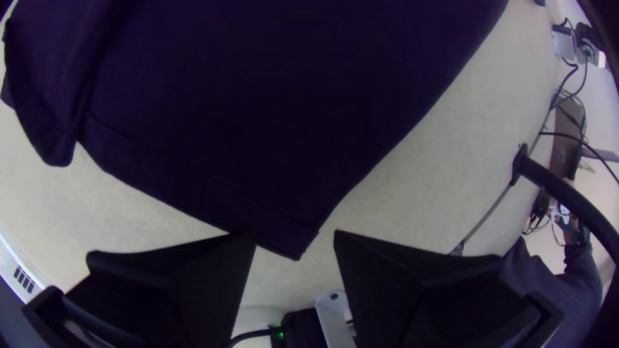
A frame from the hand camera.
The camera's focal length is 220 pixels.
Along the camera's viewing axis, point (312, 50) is 10.3 cm out.
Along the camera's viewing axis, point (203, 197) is 12.6 cm out.
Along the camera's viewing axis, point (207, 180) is 12.3 cm out.
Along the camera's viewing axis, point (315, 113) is 11.7 cm out.
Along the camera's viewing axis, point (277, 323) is 20.7 cm out.
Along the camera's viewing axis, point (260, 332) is 19.4 cm out.
